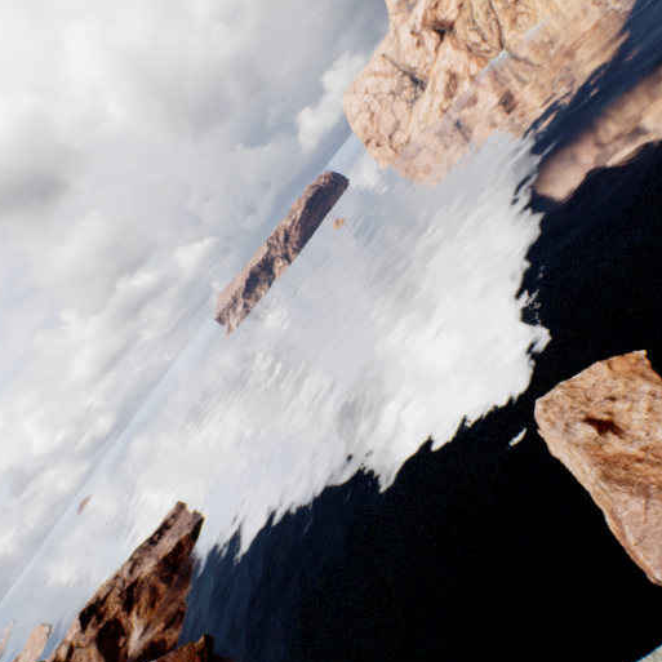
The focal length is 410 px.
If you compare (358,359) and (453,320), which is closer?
(453,320)

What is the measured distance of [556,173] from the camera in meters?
50.8

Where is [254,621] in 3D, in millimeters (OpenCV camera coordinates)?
(-8167, 31308, 46662)

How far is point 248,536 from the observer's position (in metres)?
60.1

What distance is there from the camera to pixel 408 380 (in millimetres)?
50353

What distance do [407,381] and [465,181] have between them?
44591 millimetres

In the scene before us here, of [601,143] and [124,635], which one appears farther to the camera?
[124,635]

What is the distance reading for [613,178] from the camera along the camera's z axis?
41.4 metres

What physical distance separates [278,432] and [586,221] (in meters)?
56.9

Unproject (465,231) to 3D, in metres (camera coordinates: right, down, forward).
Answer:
(20.60, -15.29, 62.16)

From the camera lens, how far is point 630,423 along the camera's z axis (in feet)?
84.0

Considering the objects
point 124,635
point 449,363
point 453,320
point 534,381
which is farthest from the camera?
point 124,635

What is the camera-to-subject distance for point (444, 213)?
73.5m

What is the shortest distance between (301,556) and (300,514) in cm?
596

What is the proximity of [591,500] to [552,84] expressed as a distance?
71.8 m

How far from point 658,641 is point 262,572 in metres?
41.7

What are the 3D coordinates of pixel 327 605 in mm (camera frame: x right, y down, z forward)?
(-282, 24853, 39012)

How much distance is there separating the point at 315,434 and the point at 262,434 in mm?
22310

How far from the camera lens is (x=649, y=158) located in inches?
1527

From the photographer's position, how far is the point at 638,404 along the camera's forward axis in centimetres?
2585

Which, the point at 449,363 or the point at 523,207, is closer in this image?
the point at 449,363

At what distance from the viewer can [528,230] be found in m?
48.4

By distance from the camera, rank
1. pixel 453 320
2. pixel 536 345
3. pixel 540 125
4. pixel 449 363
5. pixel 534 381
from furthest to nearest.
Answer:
pixel 540 125
pixel 453 320
pixel 449 363
pixel 536 345
pixel 534 381
